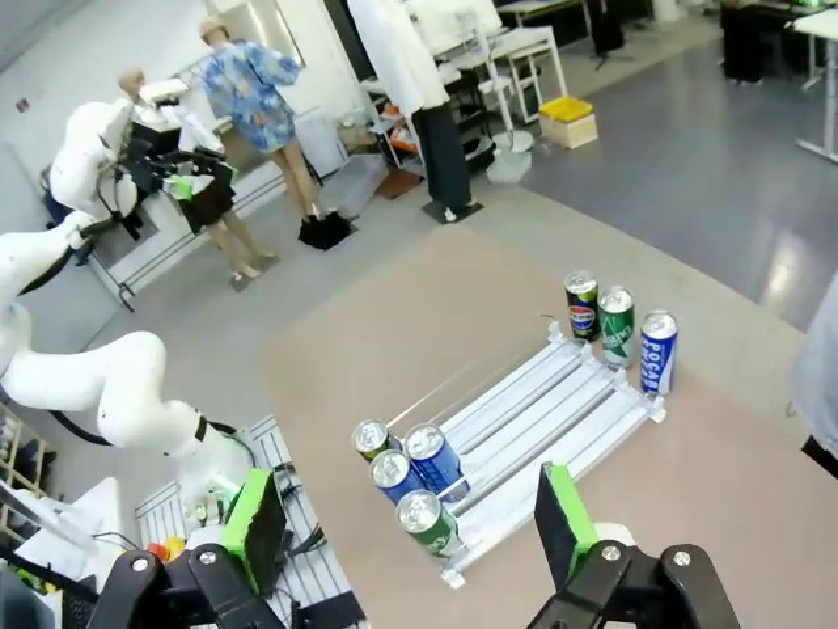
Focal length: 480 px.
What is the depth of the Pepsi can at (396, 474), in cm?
57.4
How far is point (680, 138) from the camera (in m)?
2.663
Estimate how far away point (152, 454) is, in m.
2.328
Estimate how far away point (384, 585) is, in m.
0.587
